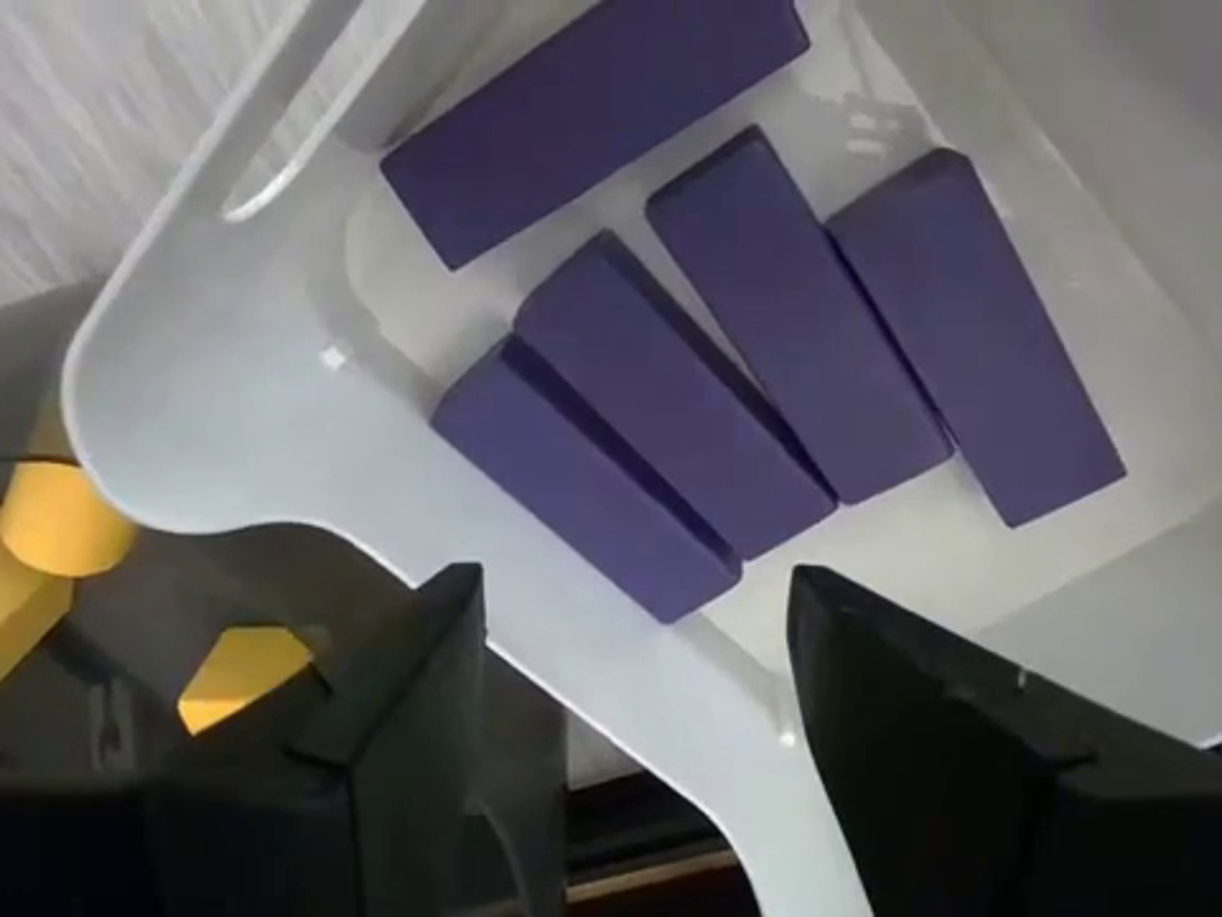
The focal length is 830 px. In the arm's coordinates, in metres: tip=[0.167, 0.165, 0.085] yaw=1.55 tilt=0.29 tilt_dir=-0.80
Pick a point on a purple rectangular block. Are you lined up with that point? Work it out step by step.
Purple rectangular block: at (930, 253)
Where the gripper would land: (693, 377)
Gap right in the picture ≈ 0.040 m
Gap up in the picture ≈ 0.027 m
Picture right, in the arm's axes = (cos(yaw), sin(yaw)) = (cos(1.55), sin(1.55)) = (0.021, 1.000)
Picture up, in the arm's axes = (-sin(yaw), cos(yaw)) = (-1.000, 0.021)
Move = gap right × picture right + gap up × picture up = 0.040 × (0.021, 1.000) + 0.027 × (-1.000, 0.021) = (-0.026, 0.041) m
Target = tip + move = (0.167, 0.165) + (-0.026, 0.041) = (0.141, 0.206) m
Distance to move = √((-0.026)² + 0.041²) = 0.049 m
Lined up (within 0.02 m)? 0.049 ≥ 0.02, so no
